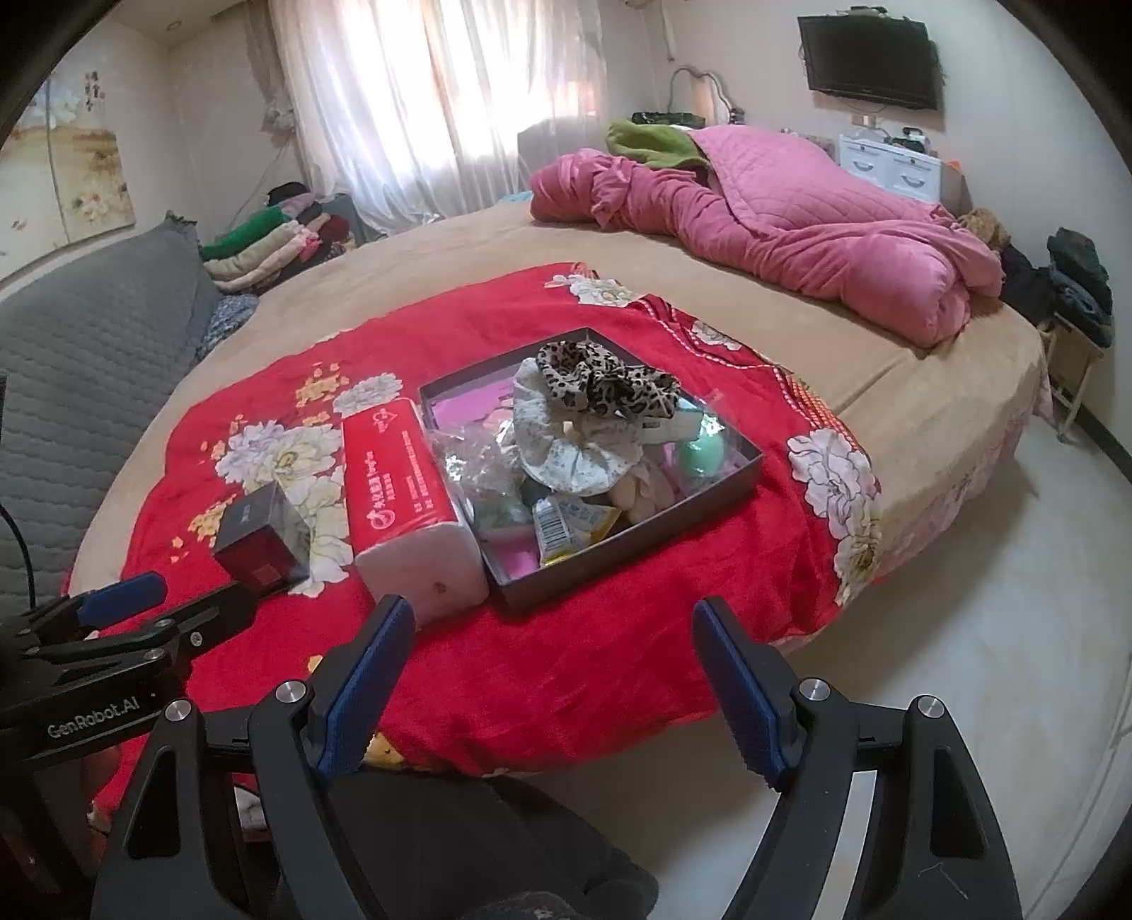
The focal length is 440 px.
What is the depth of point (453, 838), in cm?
19.1
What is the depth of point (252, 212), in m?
1.788
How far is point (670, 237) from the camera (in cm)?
93.2
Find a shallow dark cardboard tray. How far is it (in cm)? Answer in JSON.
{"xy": [736, 482], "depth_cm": 31.9}
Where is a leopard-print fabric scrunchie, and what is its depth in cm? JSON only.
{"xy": [609, 386], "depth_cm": 27.5}
